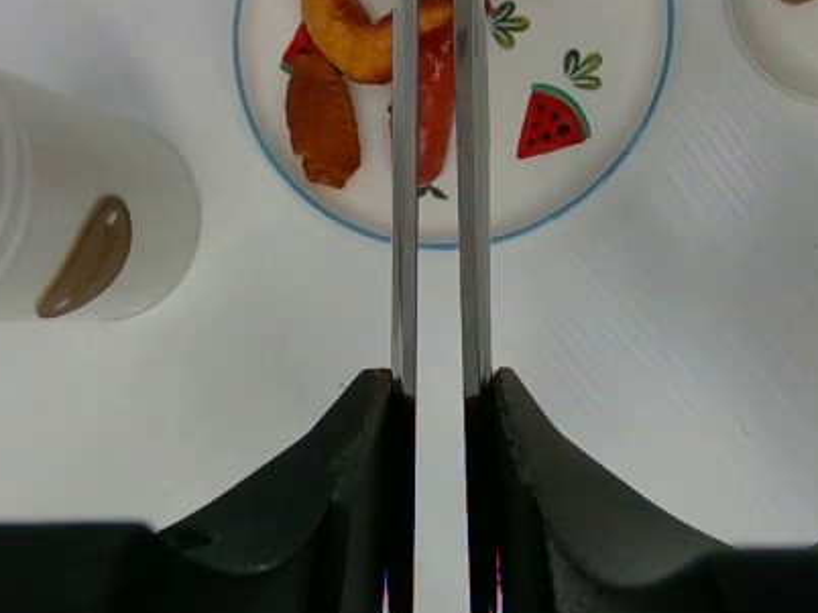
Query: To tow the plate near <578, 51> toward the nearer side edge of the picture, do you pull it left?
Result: no
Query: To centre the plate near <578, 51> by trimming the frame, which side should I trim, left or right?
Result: left
